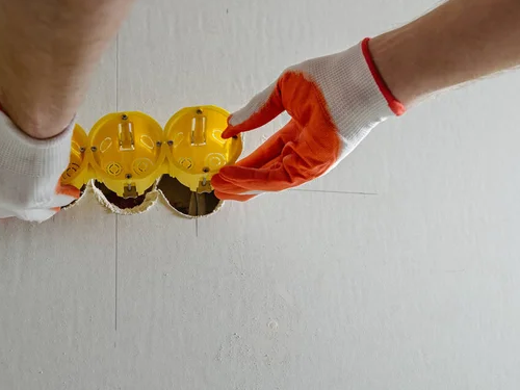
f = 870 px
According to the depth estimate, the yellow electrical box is 79 centimetres from the camera.
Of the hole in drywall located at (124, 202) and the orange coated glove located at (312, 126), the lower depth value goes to the orange coated glove.
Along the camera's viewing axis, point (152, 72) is 88 centimetres out.
